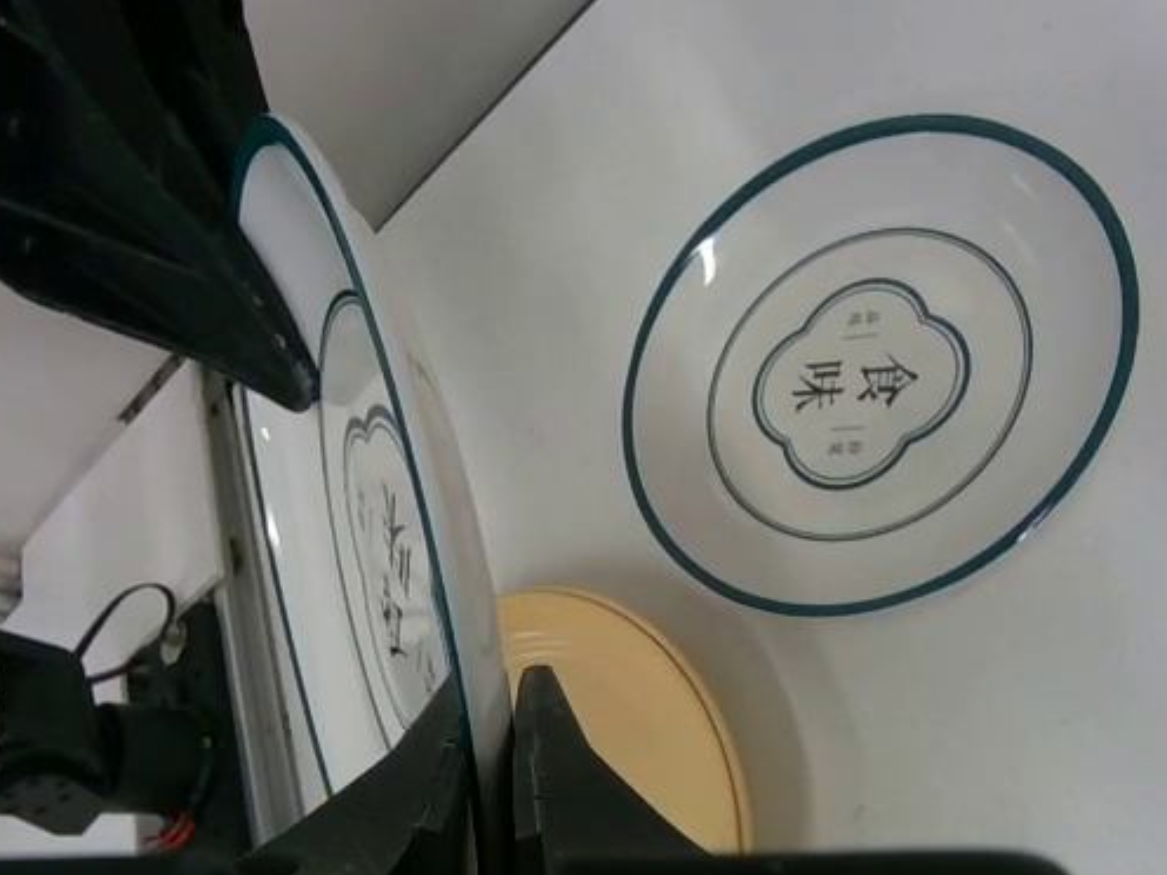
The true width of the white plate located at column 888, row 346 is 18.7 centimetres.
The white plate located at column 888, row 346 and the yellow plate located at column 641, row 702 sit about 15.4 centimetres from each other.
